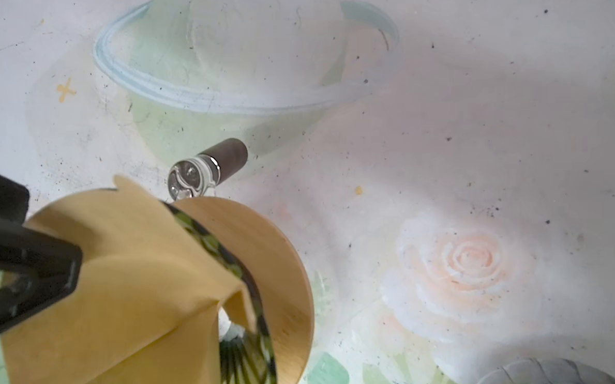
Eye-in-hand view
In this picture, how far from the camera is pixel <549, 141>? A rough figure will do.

Roughly 10 inches.

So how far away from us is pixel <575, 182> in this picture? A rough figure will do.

Roughly 10 inches.

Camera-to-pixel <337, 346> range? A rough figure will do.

Roughly 10 inches.

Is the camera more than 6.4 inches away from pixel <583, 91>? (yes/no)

Yes.

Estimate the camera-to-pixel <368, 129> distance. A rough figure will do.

Roughly 11 inches.

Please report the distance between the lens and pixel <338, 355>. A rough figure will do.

Roughly 10 inches.

